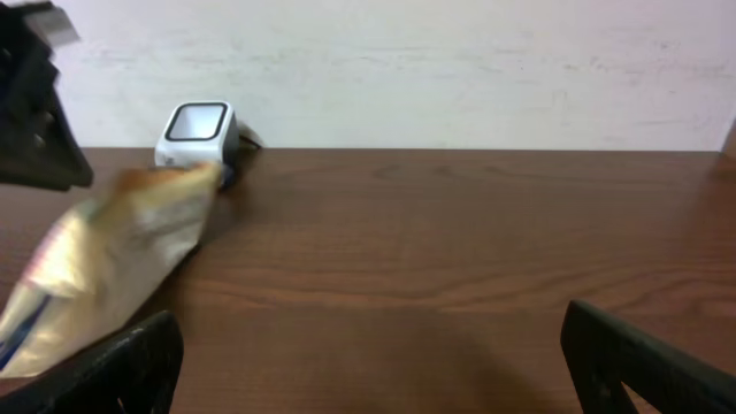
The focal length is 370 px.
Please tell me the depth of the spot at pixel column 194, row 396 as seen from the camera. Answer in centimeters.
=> The depth of the spot at pixel column 194, row 396 is 25.0 cm.
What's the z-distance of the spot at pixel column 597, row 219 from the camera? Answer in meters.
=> From the viewpoint of this photo, the spot at pixel column 597, row 219 is 0.421 m away.
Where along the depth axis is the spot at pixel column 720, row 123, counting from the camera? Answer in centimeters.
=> From the lens, the spot at pixel column 720, row 123 is about 56.1 cm away.
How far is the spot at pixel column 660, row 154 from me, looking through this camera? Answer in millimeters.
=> The depth of the spot at pixel column 660, row 154 is 570 mm.
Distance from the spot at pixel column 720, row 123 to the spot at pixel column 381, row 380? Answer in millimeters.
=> Taking depth into account, the spot at pixel column 381, row 380 and the spot at pixel column 720, row 123 are 656 mm apart.
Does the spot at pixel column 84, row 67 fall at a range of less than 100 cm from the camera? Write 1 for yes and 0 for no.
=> 1
